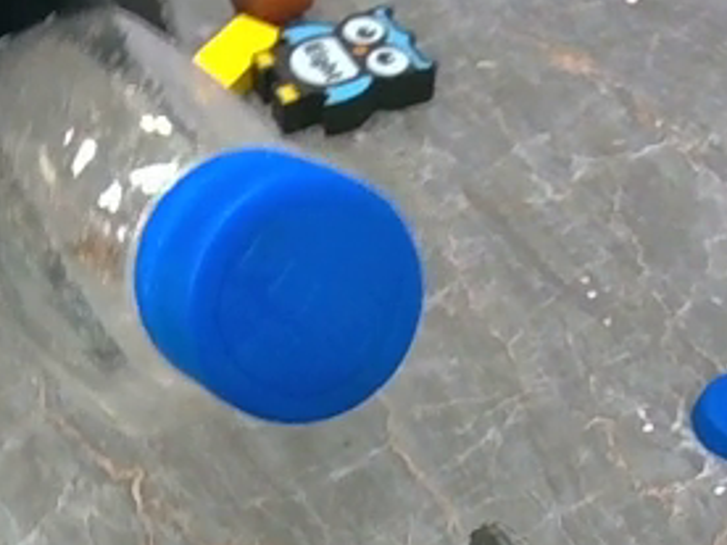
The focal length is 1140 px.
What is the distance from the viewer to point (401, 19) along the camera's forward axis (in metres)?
0.549

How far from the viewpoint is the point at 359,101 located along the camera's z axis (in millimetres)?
490

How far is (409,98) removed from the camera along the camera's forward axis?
0.505m

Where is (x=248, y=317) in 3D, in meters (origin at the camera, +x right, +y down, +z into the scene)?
(-0.013, 0.005, 0.124)

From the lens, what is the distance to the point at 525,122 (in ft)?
1.653

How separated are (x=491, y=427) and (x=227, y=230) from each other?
288 mm

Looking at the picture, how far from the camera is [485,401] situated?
406 mm

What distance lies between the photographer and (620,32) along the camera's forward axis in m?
0.547

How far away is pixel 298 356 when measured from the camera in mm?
126

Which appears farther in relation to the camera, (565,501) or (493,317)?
(493,317)

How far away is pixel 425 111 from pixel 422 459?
0.177 metres

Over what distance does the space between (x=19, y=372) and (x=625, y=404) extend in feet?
0.709

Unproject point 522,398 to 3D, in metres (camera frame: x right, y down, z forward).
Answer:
(0.055, 0.045, 0.407)

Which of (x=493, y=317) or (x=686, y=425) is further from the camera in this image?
(x=493, y=317)

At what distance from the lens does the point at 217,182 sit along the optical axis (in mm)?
126

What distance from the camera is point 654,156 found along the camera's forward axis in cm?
49.3

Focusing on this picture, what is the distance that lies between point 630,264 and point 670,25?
151 millimetres

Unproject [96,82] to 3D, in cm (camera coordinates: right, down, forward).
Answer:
(-3.9, -2.7, 16.6)

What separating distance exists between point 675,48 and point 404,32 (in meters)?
0.123

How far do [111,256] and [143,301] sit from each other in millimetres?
23
